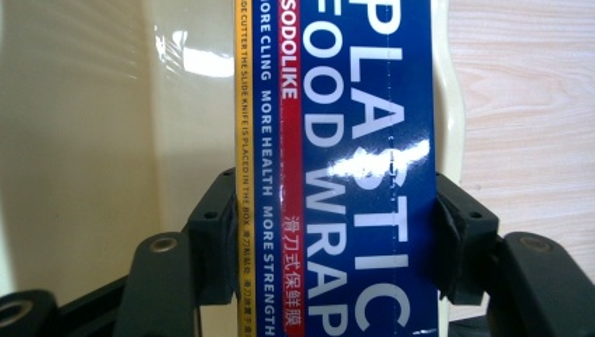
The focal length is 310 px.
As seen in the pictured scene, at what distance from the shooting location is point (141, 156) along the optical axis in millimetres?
211

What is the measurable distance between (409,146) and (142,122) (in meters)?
0.19

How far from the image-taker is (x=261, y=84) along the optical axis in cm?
7.5

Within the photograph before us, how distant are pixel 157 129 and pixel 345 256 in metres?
0.20

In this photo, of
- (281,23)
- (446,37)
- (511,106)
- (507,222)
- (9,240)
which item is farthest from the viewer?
(507,222)

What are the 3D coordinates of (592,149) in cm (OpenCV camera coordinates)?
(32.1, -2.1, 32.9)

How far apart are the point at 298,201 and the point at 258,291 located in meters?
0.03

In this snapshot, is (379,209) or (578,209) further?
(578,209)

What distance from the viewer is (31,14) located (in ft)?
0.37

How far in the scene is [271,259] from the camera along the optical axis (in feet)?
0.26

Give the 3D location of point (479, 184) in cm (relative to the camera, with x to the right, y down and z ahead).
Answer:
(18.5, 1.6, 30.9)

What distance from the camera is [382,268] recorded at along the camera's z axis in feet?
0.26

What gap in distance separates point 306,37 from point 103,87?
0.14 m

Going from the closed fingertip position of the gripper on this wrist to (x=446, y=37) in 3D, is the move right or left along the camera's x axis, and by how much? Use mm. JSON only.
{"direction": "right", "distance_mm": 51}

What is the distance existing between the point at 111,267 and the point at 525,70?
14.90 inches

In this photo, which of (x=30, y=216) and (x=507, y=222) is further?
(x=507, y=222)

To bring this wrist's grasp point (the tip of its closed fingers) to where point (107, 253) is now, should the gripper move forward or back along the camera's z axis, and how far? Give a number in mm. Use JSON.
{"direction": "forward", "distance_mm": 49}

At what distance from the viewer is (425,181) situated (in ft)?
0.26

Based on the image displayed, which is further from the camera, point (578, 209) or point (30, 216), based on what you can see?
point (578, 209)

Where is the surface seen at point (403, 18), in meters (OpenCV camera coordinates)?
(0.027, -0.038, 0.077)

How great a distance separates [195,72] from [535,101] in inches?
12.77

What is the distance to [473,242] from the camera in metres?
0.07

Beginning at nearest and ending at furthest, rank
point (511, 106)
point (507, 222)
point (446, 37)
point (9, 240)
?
point (9, 240) < point (446, 37) < point (511, 106) < point (507, 222)

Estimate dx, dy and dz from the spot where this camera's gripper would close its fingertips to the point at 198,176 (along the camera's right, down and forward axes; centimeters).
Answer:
(-9.1, -0.1, 13.7)

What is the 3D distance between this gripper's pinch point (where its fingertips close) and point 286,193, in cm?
3.8

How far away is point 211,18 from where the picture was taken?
0.23 meters

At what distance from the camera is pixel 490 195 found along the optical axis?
0.32 m
